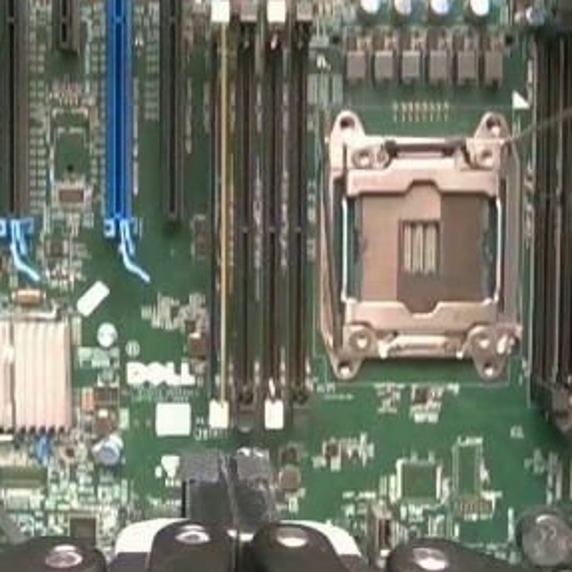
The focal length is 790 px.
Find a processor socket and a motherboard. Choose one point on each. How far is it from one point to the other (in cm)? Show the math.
Processor socket: pixel (423, 212), depth ≈ 30.0 cm
Motherboard: pixel (250, 216), depth ≈ 30.2 cm
Difference in the image plane ≈ 6.6 cm
Depth difference = 30.2 - 30.0 = 0.2 cm
Total distance = √(difference in the image plane² + depth difference²) = √(6.6² + 0.2²) = 6.6 cm
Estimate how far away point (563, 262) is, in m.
0.299
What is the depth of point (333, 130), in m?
0.302
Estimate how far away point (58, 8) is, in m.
0.295
